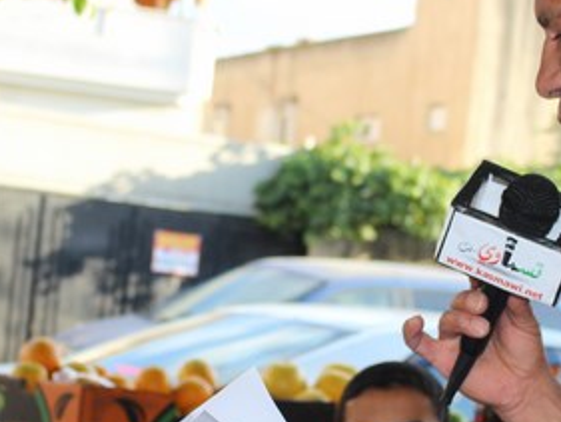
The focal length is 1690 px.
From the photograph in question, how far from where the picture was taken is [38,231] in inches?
682

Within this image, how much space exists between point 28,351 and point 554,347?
3921 millimetres

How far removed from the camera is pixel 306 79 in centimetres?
3061

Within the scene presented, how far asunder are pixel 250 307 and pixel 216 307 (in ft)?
3.14

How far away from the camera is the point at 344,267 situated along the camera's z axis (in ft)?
33.2

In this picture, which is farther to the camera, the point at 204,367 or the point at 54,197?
the point at 54,197

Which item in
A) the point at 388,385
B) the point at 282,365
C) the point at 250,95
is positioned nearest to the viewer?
the point at 388,385

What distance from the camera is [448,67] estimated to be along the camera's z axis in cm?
2546

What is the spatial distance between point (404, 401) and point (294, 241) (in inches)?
556

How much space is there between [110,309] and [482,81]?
355 inches

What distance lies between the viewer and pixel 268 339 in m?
7.89

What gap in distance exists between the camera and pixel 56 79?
73.1ft

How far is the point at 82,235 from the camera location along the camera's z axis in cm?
1750

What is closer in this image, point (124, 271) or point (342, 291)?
point (342, 291)

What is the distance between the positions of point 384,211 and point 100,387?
44.4 feet

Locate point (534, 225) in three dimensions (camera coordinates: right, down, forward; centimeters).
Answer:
(32, 2, 211)

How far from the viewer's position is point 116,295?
1768 cm

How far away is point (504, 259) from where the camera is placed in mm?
2112

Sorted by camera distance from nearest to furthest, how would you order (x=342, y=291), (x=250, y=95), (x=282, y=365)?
(x=282, y=365) → (x=342, y=291) → (x=250, y=95)

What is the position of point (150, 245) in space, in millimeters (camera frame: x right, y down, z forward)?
(-1355, 355, 17726)

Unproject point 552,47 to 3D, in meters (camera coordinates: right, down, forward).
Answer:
(0.34, -0.20, 2.10)

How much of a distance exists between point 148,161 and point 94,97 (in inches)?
196

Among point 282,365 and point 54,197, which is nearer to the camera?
point 282,365
